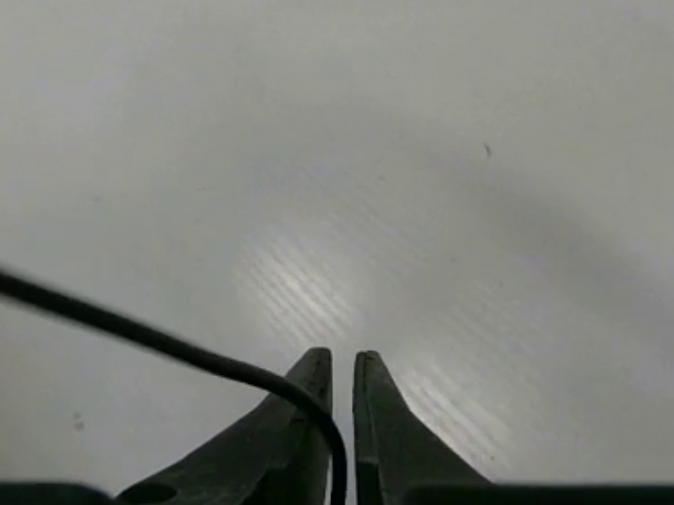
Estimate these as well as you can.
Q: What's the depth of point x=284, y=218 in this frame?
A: 34.2 centimeters
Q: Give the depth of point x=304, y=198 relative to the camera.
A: 34.4 centimeters
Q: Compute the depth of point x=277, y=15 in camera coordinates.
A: 39.9 centimeters
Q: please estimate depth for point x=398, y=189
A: 33.4 centimeters
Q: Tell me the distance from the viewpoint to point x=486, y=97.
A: 34.4 centimeters
